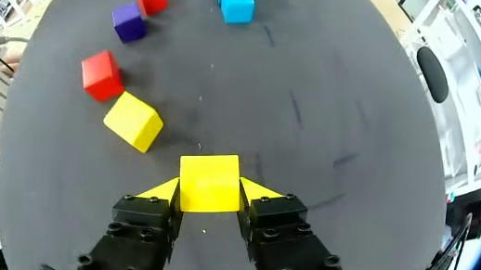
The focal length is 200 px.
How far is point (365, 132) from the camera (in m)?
0.16
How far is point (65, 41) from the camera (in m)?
0.20
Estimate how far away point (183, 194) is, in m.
0.09
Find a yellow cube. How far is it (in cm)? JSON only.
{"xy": [209, 178], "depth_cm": 9.6}
